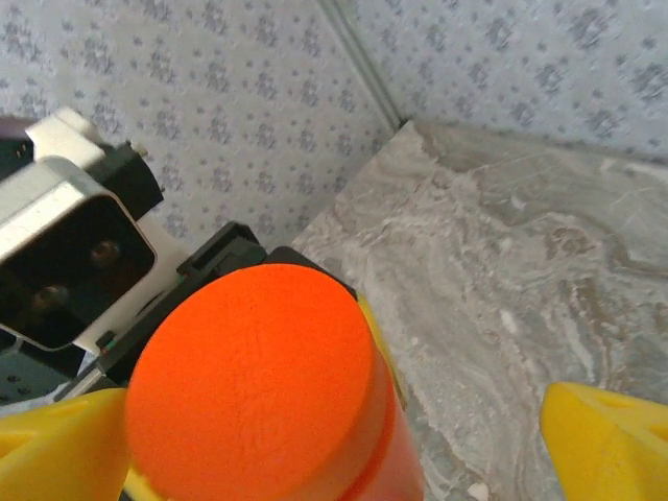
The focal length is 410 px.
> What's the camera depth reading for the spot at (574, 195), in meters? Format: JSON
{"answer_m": 0.512}
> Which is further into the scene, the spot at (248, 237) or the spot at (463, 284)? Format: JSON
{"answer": "spot at (463, 284)"}
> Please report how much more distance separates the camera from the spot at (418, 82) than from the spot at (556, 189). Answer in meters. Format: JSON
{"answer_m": 0.208}
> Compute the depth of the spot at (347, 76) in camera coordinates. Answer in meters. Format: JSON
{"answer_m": 0.797}
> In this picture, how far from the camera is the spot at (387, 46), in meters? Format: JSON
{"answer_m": 0.722}
